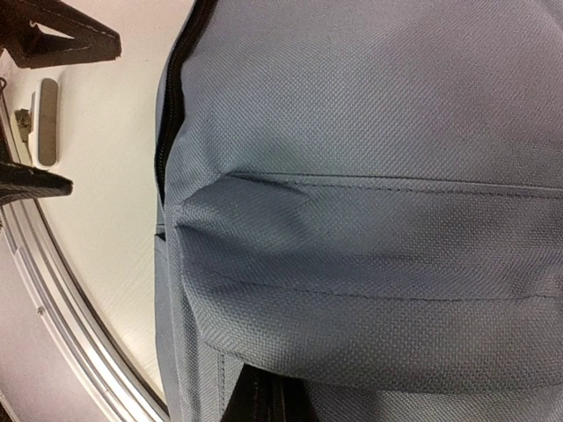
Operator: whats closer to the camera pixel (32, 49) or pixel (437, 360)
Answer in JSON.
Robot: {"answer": "pixel (437, 360)"}
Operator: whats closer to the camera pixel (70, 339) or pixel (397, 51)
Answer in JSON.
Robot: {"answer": "pixel (397, 51)"}
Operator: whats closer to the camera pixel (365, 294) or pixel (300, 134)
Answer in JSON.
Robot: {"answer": "pixel (365, 294)"}
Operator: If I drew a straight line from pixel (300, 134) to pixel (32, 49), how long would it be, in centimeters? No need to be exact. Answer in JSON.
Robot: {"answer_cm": 14}
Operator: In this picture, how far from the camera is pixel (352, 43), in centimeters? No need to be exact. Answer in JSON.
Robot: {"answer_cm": 10}
